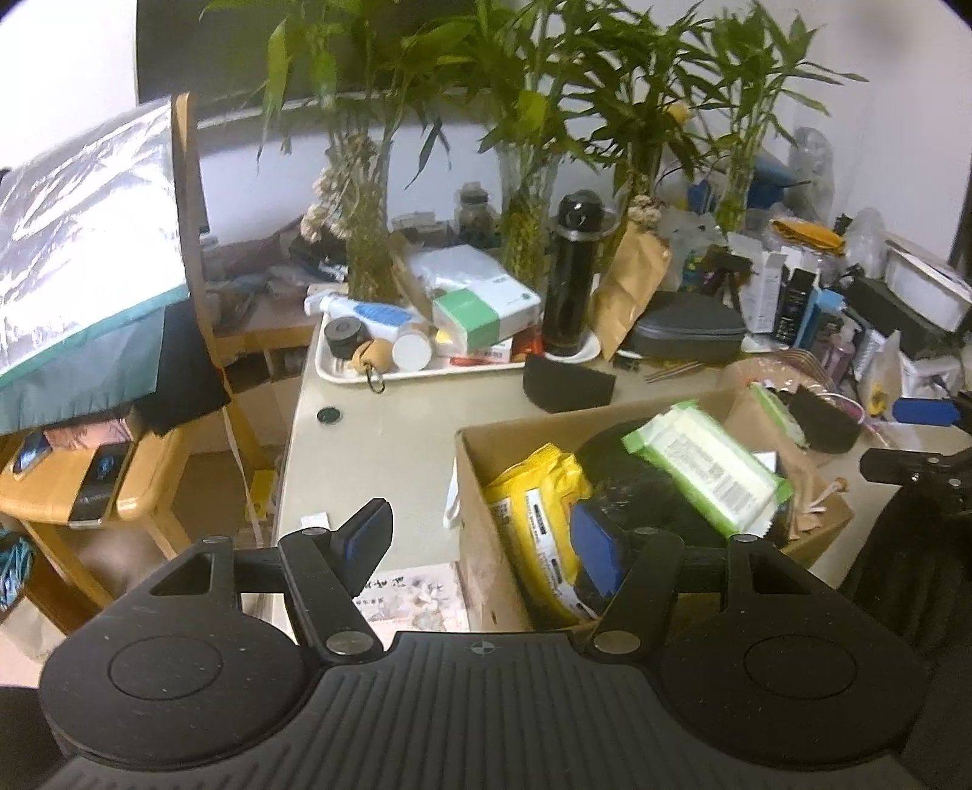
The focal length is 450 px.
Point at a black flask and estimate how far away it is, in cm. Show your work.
Pixel: (571, 274)
Opposite edges: (550, 270), (593, 277)
Size in pixels = sqrt((593 - 550)**2 + (277 - 270)**2) = 44 px
Actual size ~ 6.3 cm
Depth = focal length * actual size / size in pixels = 450 * 6.3 / 44 = 64.4 cm
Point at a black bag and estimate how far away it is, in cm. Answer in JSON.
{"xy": [638, 487], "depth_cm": 24.8}
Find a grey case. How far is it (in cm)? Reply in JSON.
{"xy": [687, 326], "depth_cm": 62.9}
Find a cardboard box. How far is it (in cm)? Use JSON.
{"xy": [471, 487], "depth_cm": 28.0}
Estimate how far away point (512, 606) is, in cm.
21.5
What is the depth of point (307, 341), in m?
0.921
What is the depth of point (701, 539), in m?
0.245
